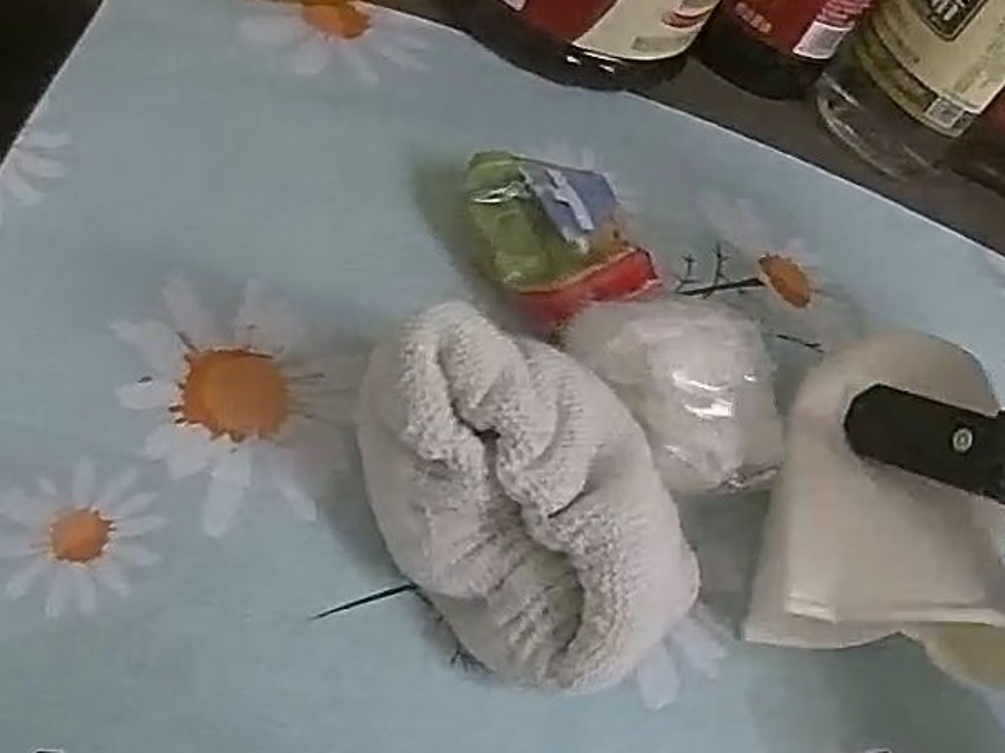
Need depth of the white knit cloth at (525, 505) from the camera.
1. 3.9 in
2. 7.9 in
2
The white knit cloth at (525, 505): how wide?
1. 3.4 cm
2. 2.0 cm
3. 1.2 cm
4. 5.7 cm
4
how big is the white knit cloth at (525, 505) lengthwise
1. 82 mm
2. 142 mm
1
